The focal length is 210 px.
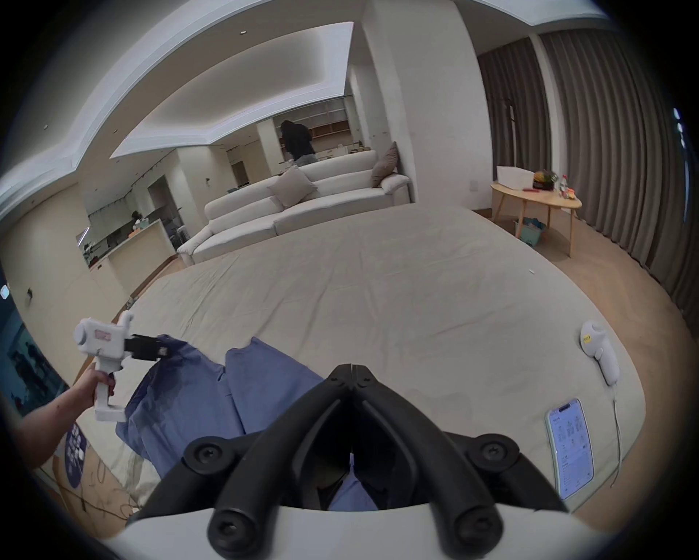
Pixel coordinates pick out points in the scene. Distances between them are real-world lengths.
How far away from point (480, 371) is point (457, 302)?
155mm

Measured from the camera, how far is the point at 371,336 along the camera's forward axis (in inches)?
14.29

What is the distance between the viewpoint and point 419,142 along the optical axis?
1356mm

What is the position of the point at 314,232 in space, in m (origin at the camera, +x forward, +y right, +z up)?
(0.898, -0.156, 0.213)

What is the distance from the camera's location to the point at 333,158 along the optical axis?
7.106ft

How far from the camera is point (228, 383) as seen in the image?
315 millimetres

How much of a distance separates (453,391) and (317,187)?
233.2 cm

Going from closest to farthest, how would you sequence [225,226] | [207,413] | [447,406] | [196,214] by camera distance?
[447,406] → [207,413] → [225,226] → [196,214]

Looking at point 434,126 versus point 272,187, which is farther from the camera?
point 272,187

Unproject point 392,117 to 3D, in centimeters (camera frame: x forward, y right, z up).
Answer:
(152.9, 40.4, 152.3)

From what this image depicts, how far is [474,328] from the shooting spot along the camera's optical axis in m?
0.316

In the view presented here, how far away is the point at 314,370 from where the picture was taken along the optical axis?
1.075 ft

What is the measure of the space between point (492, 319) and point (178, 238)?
5.940 m

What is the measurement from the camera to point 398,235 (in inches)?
26.56

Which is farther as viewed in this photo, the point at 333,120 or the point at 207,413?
the point at 333,120

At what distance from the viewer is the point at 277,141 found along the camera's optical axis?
4.560 metres

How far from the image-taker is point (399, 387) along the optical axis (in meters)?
0.274

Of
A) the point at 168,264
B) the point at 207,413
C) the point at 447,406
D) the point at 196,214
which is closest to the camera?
the point at 447,406

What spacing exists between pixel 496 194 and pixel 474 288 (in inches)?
69.81

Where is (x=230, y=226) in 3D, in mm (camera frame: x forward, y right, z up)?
(2306, -1501, 686)

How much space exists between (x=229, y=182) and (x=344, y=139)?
12.414 ft

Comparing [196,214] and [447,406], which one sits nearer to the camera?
[447,406]

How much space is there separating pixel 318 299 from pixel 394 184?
154.8 centimetres
